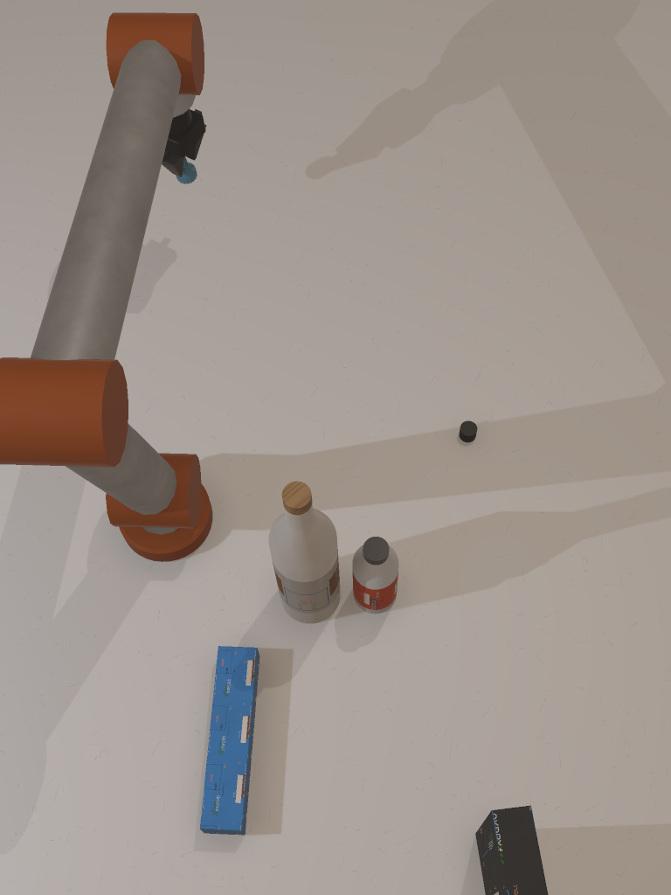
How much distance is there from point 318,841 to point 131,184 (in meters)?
0.747

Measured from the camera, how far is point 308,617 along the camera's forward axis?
1.288 metres

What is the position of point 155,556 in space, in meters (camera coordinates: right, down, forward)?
(-0.228, 0.138, 1.333)

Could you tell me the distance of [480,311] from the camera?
1519mm

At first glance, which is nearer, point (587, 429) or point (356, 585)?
point (356, 585)

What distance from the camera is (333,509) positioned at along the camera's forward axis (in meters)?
1.381

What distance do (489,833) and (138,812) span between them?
410 mm

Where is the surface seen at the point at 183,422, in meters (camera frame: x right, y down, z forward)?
(-0.210, -0.034, 1.447)

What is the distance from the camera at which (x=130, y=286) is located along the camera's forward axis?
1.005 m

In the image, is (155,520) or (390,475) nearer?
(155,520)

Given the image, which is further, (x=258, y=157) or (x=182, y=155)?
(x=258, y=157)

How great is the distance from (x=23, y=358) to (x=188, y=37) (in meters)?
0.516

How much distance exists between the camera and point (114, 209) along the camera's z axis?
1022mm

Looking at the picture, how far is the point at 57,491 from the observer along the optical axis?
4.603ft

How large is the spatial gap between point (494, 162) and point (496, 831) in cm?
103.5

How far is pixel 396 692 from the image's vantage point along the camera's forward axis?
4.158 ft

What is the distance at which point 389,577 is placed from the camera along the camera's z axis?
122.0 cm

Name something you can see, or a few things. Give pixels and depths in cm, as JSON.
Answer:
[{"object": "bolt", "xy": [188, 173], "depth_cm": 144.0}, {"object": "cap", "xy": [467, 431], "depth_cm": 140.7}]
